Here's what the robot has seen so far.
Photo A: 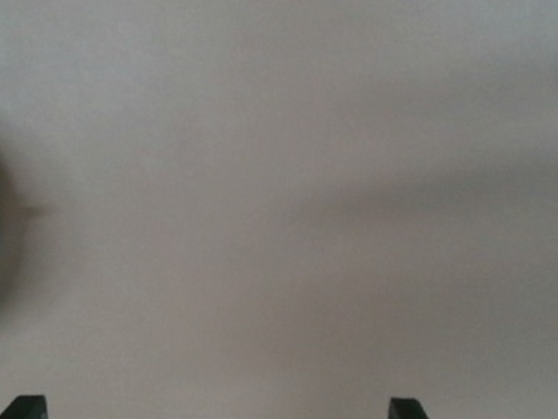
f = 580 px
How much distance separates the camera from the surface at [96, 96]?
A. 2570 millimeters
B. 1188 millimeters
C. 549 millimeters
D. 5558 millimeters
C

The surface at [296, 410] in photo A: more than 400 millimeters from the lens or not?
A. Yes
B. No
A

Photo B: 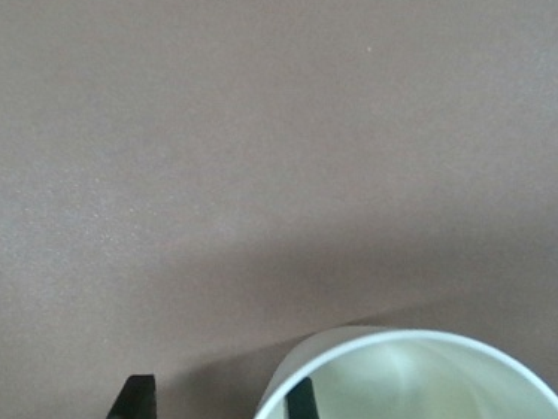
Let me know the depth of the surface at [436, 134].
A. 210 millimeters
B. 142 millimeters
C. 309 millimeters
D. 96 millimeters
A

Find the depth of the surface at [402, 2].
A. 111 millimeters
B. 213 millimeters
B

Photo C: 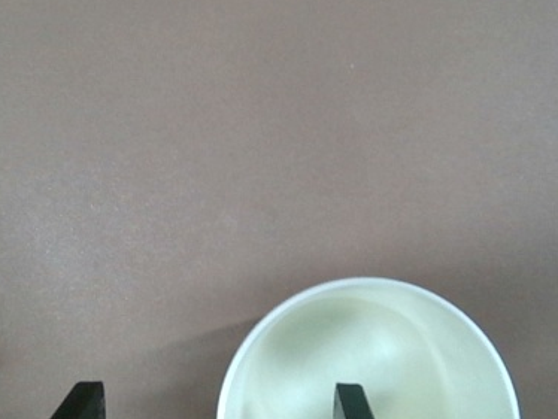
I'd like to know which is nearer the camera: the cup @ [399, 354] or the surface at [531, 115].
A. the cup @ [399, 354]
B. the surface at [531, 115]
A

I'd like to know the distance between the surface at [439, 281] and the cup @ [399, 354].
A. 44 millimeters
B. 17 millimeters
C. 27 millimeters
A

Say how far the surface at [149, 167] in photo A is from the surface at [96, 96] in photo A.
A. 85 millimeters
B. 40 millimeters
A

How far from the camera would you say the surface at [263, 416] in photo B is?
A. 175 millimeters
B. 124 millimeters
B

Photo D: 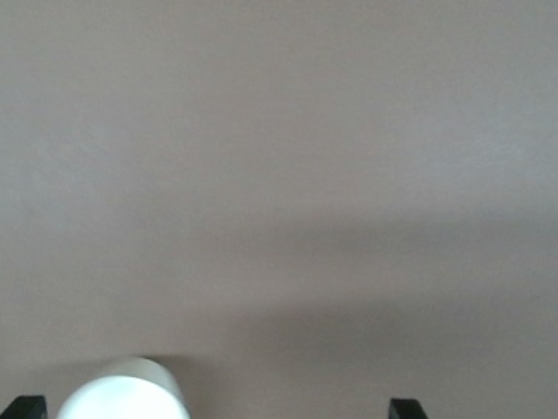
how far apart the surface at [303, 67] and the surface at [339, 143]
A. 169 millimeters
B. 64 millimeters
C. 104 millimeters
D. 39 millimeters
B

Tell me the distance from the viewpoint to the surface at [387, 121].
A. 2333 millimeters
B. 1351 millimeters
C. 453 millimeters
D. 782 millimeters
C

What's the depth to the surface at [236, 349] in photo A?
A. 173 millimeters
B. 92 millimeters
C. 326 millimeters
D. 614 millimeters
D

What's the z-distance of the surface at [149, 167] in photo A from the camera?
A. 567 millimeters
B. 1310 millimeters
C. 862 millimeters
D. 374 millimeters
A

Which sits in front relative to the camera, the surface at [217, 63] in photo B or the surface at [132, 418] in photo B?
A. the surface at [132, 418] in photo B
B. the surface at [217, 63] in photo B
A

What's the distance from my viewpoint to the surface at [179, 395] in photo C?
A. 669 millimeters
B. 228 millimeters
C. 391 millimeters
B

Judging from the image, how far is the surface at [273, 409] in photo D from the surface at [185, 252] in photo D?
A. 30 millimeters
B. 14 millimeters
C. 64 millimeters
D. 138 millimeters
D

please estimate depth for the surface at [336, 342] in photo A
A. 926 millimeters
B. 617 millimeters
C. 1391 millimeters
B

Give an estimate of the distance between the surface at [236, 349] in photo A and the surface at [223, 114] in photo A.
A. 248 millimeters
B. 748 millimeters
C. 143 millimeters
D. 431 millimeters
A

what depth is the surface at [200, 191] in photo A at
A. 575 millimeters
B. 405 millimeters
A

